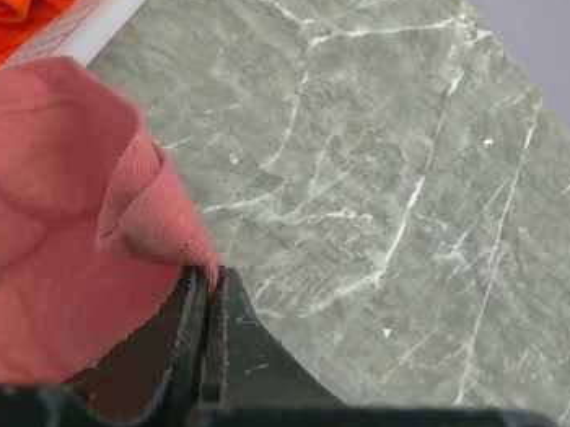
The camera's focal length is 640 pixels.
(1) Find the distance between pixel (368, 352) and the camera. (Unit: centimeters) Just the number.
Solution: 47.8
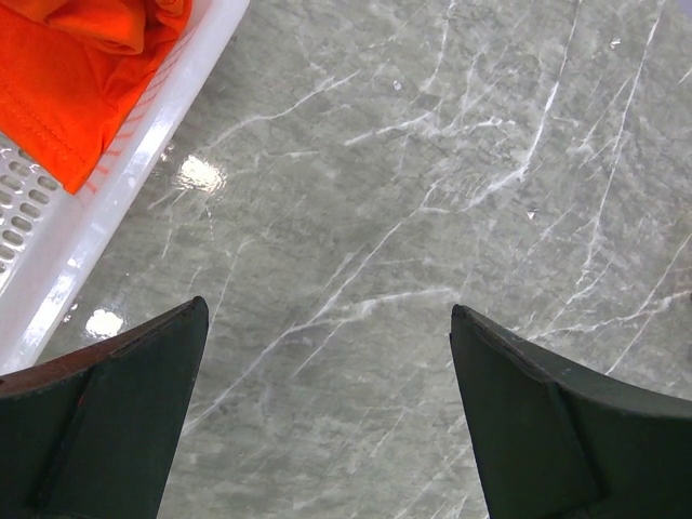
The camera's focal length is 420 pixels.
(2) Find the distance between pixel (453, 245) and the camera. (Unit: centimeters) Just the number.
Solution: 37.1
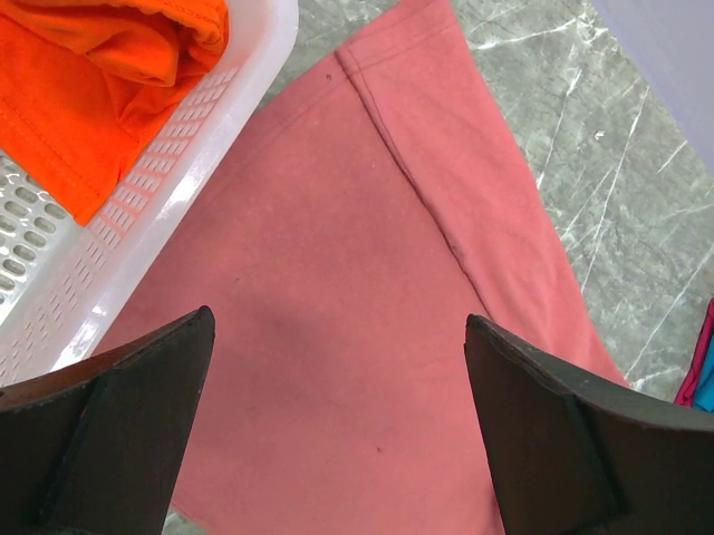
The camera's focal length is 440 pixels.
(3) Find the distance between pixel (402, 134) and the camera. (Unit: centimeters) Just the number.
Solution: 34.3
